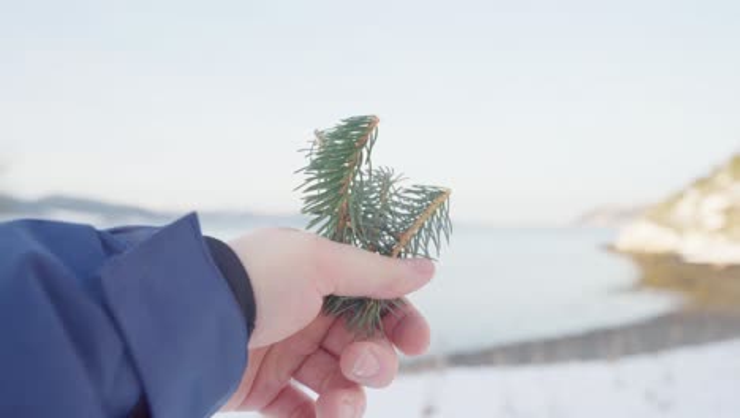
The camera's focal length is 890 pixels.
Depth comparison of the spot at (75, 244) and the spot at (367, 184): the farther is the spot at (367, 184).
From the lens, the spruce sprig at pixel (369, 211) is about 48.2 cm away.
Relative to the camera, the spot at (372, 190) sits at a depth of 48.0 cm.
